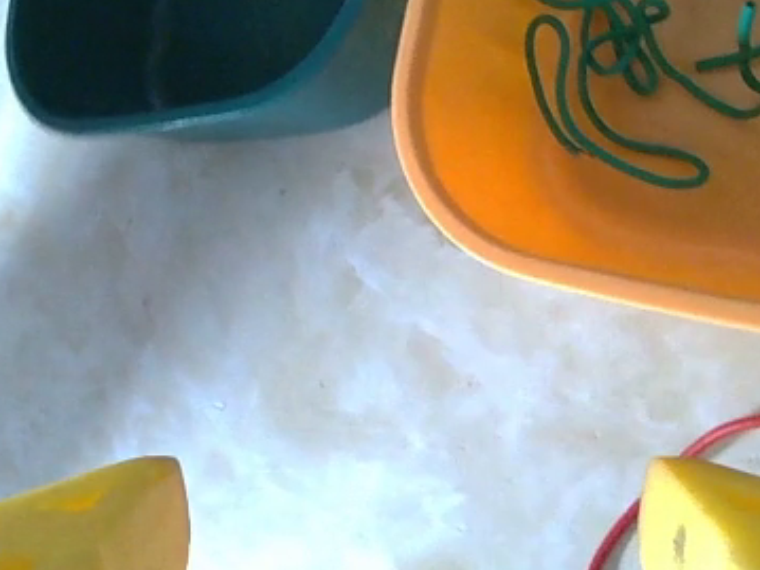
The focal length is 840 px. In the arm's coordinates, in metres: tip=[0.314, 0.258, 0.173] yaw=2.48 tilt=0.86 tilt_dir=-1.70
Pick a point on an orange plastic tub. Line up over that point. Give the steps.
Orange plastic tub: pixel (456, 121)
Spot straight below the gripper: (709, 443)
Error right in the picture ≈ -0.048 m
Error up in the picture ≈ 0.087 m
Picture right, in the arm's axes = (cos(yaw), sin(yaw)) = (cos(2.48), sin(2.48)) = (-0.789, 0.614)
Picture up, in the arm's axes = (-sin(yaw), cos(yaw)) = (-0.614, -0.789)
Move = error right · picture right + error up · picture up = -0.048 · (-0.789, 0.614) + 0.087 · (-0.614, -0.789) = (-0.016, -0.098) m
Target = tip + move = (0.314, 0.258) + (-0.016, -0.098) = (0.298, 0.160) m
Distance to move = √((-0.016)² + (-0.098)²) = 0.099 m
Lined up already (within 0.02 m)? 0.099 ≥ 0.02, so no
